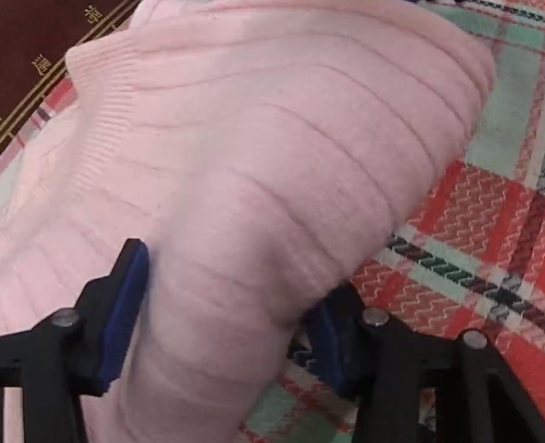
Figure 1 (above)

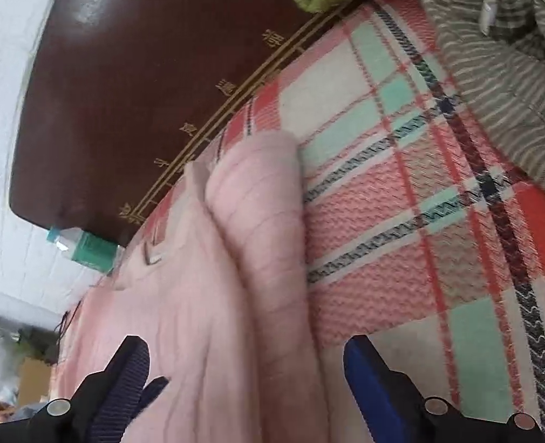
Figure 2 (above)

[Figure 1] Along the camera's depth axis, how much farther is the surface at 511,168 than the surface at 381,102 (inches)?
1.3 inches.
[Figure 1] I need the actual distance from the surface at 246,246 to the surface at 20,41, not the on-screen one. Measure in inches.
approx 11.8 inches
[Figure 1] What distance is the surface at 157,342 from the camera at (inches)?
Depth: 3.6 inches.
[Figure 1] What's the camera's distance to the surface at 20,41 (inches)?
Approximately 8.9 inches.
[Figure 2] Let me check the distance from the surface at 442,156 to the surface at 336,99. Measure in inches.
I'd say 3.7 inches.
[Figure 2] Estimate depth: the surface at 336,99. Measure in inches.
8.1 inches.
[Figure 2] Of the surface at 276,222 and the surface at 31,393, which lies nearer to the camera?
The surface at 276,222 is nearer the lens.
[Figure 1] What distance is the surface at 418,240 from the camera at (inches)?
Looks like 5.0 inches.
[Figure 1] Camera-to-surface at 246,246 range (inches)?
The camera is 3.4 inches from the surface at 246,246.
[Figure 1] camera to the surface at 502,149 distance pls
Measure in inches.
Estimated at 5.0 inches.
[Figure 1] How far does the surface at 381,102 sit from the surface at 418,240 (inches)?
Around 2.3 inches, point to point.
